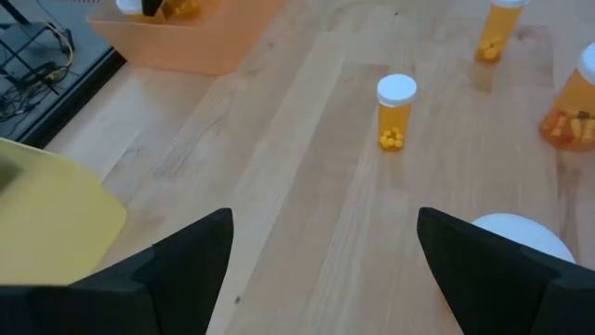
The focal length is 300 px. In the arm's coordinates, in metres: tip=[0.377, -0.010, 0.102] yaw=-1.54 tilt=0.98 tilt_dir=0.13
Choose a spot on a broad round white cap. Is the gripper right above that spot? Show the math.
Broad round white cap: at (517, 228)
Spot straight below the gripper: (341, 295)
Error right in the picture ≈ 0.085 m
Error up in the picture ≈ 0.010 m
Picture right, in the arm's axes = (cos(yaw), sin(yaw)) = (cos(-1.54), sin(-1.54)) = (0.031, -1.000)
Picture up, in the arm's axes = (-sin(yaw), cos(yaw)) = (1.000, 0.031)
Move = error right * picture right + error up * picture up = 0.085 * (0.031, -1.000) + 0.010 * (1.000, 0.031) = (0.013, -0.085) m
Target = tip + move = (0.377, -0.010) + (0.013, -0.085) = (0.390, -0.095) m
Length of the move = sqrt(0.013^2 + (-0.085)^2) = 0.086 m
Lined up (within 0.02 m)? 0.086 >= 0.02, so no
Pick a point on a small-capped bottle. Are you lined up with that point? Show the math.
Small-capped bottle: at (493, 33)
Spot straight below the gripper: (341, 295)
Error right in the picture ≈ 0.153 m
Error up in the picture ≈ 0.205 m
Picture right, in the arm's axes = (cos(yaw), sin(yaw)) = (cos(-1.54), sin(-1.54)) = (0.031, -1.000)
Picture up, in the arm's axes = (-sin(yaw), cos(yaw)) = (1.000, 0.031)
Move = error right * picture right + error up * picture up = 0.153 * (0.031, -1.000) + 0.205 * (1.000, 0.031) = (0.210, -0.147) m
Target = tip + move = (0.377, -0.010) + (0.210, -0.147) = (0.587, -0.157) m
Length of the move = sqrt(0.210^2 + (-0.147)^2) = 0.256 m
Lined up (within 0.02 m)? 0.256 >= 0.02, so no
